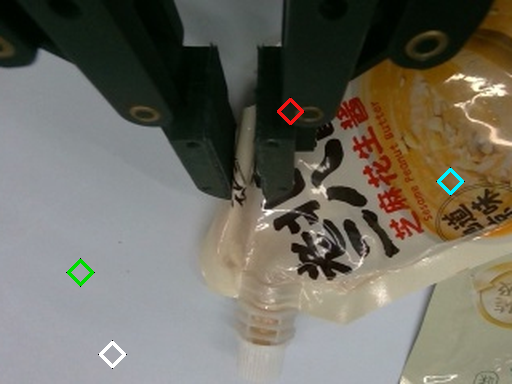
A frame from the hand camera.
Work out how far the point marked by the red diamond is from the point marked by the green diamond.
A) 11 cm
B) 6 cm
A
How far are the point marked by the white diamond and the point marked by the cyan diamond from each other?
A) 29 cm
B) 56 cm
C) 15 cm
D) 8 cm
C
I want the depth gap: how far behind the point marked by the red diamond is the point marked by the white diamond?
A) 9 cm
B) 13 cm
A
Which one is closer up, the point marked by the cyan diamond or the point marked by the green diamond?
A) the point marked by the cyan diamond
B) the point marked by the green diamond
A
